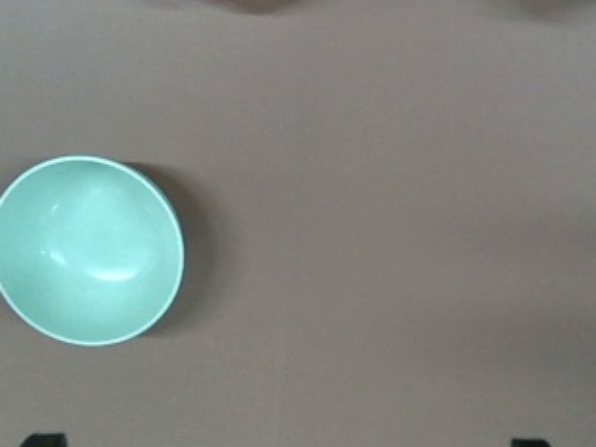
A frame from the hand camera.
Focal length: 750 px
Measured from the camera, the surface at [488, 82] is 53 cm away.
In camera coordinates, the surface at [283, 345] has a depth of 59 cm.
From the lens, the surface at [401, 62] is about 53 cm away.
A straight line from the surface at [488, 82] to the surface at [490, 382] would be 23 cm long.
